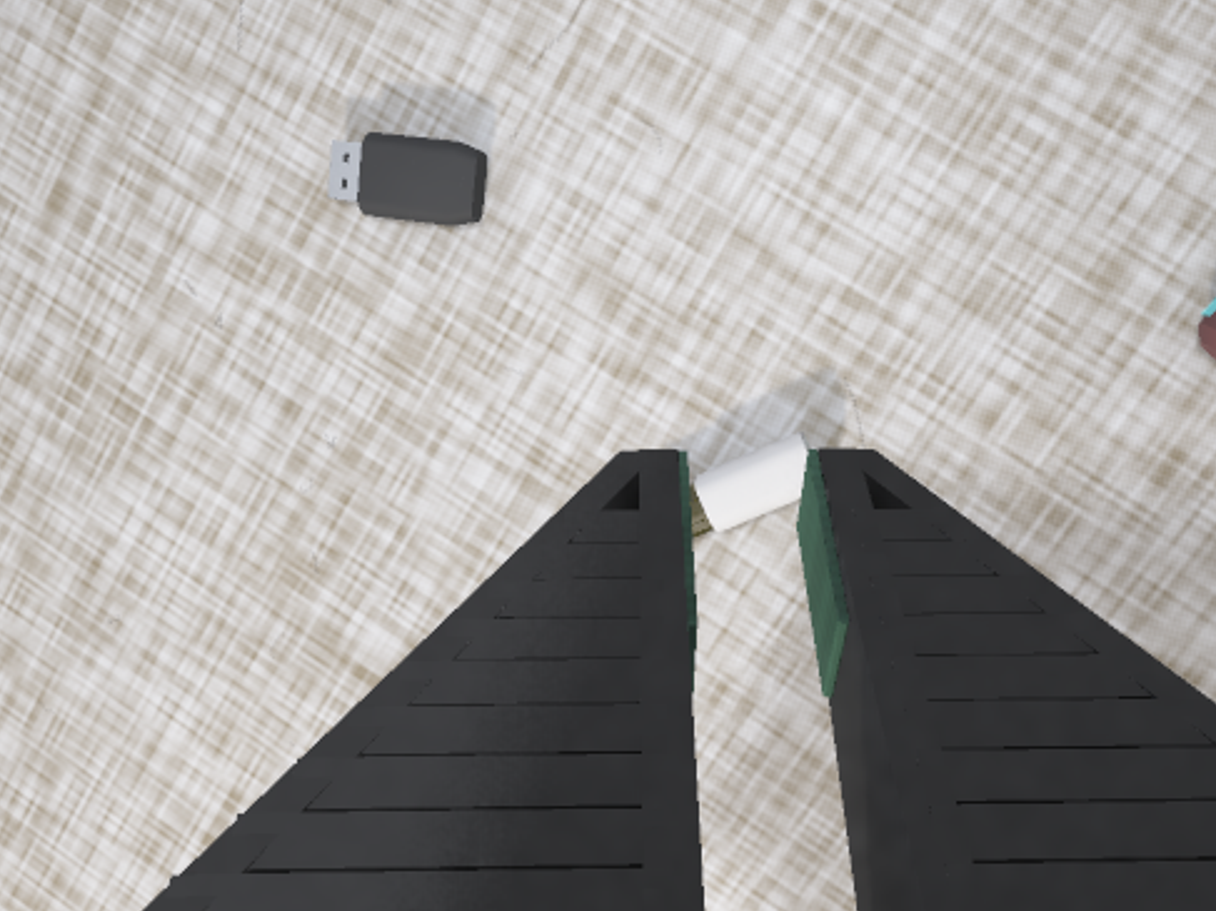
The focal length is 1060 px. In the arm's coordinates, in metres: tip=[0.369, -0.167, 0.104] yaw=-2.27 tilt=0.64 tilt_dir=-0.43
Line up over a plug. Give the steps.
Plug: at (750, 485)
Where the gripper would land if lowered vertically: (809, 365)
Offset right in the image ≈ -0.013 m
Offset up in the image ≈ -0.027 m
Image right, in the arm's axes = (cos(yaw), sin(yaw)) = (cos(-2.27), sin(-2.27)) = (-0.644, -0.765)
Image up, in the arm's axes = (-sin(yaw), cos(yaw)) = (0.765, -0.644)
Move = offset right · image right + offset up · image up = -0.013 · (-0.644, -0.765) + (-0.027) · (0.765, -0.644) = (-0.012, 0.027) m
New position = tip + move = (0.369, -0.167) + (-0.012, 0.027) = (0.357, -0.140) m
Distance to move = √((-0.012)² + 0.027²) = 0.030 m
Lined up before moving (within 0.02 m)? 0.030 ≥ 0.02, so no
